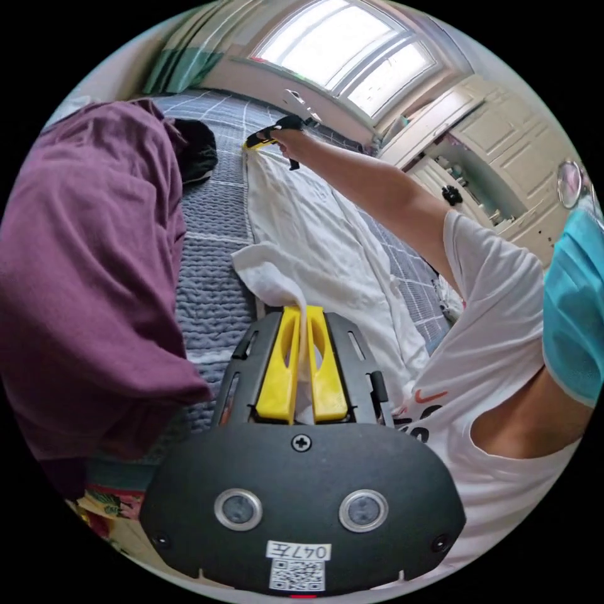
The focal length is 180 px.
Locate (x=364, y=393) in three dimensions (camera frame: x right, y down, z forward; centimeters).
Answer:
(2.5, 3.6, 6.6)

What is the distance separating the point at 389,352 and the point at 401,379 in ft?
0.19

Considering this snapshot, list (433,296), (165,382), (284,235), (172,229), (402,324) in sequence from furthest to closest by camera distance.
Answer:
(433,296) → (402,324) → (284,235) → (172,229) → (165,382)

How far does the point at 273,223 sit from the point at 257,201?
0.06 m

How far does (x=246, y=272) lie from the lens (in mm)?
218

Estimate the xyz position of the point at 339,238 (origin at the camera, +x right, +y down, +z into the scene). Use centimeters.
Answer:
(7.9, -15.9, 38.9)

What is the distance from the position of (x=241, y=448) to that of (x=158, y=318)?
0.12 m

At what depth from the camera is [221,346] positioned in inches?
6.73

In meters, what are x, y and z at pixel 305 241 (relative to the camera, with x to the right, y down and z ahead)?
(0.000, -0.125, 0.327)

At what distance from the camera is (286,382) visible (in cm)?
7.2

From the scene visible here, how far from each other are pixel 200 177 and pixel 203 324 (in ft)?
0.88

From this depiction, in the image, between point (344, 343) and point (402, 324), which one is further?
point (402, 324)

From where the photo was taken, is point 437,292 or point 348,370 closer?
point 348,370

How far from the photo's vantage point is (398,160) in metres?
1.19

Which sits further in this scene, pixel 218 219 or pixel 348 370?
pixel 218 219

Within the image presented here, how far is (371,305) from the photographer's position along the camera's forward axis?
34.4 cm

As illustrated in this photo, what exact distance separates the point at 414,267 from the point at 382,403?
2.718 feet

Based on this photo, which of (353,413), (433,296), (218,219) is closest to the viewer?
(353,413)

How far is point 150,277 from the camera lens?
108mm

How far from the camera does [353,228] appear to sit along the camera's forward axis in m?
0.44

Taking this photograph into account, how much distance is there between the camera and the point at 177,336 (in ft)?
0.40

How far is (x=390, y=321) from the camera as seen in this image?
363mm

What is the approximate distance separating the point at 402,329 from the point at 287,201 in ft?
1.30
